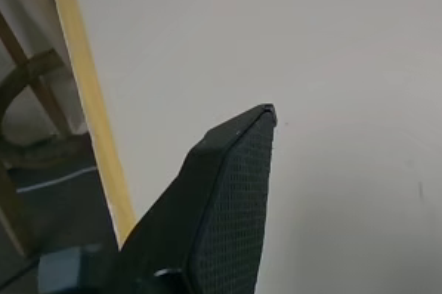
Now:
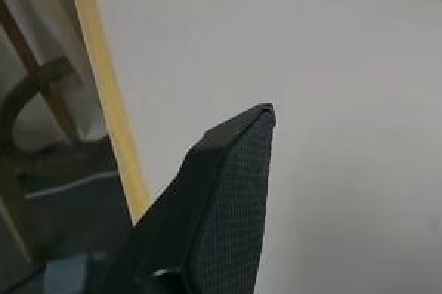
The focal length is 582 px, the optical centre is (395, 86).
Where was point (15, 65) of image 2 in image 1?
[3, 58]
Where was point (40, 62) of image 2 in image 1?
[28, 55]
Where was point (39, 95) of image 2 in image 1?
[28, 88]
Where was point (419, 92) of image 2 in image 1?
[404, 61]
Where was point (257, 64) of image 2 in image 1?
[238, 37]
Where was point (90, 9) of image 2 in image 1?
out of view
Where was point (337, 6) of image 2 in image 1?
out of view
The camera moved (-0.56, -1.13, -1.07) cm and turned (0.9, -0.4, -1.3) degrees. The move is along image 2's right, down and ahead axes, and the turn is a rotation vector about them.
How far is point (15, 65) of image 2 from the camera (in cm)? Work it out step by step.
In image 1: (3, 58)
Lens distortion: too large to triangulate
Depth by eye ≈ 112.6 cm
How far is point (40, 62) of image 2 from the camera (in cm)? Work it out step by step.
In image 1: (28, 55)
Lens distortion: too large to triangulate
Depth by eye ≈ 115.1 cm
